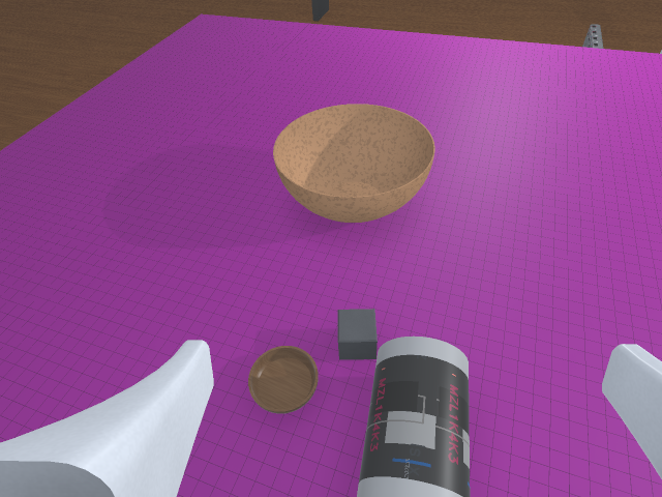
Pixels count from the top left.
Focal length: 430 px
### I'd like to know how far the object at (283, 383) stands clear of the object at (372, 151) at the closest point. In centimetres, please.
Around 13.4 cm

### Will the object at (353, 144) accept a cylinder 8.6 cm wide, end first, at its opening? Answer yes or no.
Yes

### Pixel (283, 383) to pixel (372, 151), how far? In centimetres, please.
Around 30.3 cm

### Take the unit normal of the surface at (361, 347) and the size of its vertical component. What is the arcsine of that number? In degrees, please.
Around 0 degrees

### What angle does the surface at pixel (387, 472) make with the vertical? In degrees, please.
Around 59 degrees

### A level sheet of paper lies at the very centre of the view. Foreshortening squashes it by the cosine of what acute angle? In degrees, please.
Around 43 degrees

